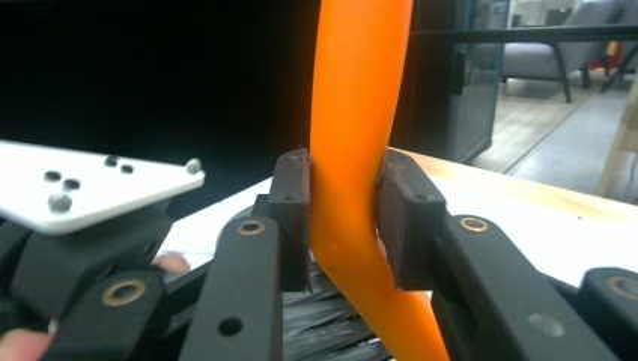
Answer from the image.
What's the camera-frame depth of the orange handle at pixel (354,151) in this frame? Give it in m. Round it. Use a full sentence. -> The orange handle at pixel (354,151) lies at roughly 0.1 m from the camera.
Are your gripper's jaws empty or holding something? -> holding something orange
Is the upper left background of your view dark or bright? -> Dark
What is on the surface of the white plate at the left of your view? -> small dark holes and screws
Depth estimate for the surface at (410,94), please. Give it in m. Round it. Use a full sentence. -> The surface at (410,94) is at a depth of 1.4 m.
